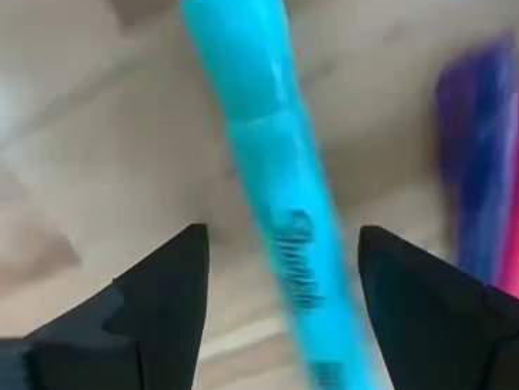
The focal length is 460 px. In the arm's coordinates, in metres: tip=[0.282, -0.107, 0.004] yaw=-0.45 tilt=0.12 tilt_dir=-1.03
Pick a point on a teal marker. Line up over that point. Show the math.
Teal marker: at (269, 180)
Where the gripper would land: (292, 249)
Gap right in the image: about -0.008 m
Gap up in the image: about 0.023 m
Image right, in the arm's axes = (cos(yaw), sin(yaw)) = (cos(-0.45), sin(-0.45)) = (0.900, -0.435)
Image up, in the arm's axes = (-sin(yaw), cos(yaw)) = (0.435, 0.900)
Move = gap right * image right + gap up * image up = -0.008 * (0.900, -0.435) + 0.023 * (0.435, 0.900) = (0.003, 0.024) m
Target = tip + move = (0.282, -0.107) + (0.003, 0.024) = (0.285, -0.083) m
Distance to move = sqrt(0.003^2 + 0.024^2) = 0.024 m
Lined up before moving (within 0.02 m)? 0.024 >= 0.02, so no
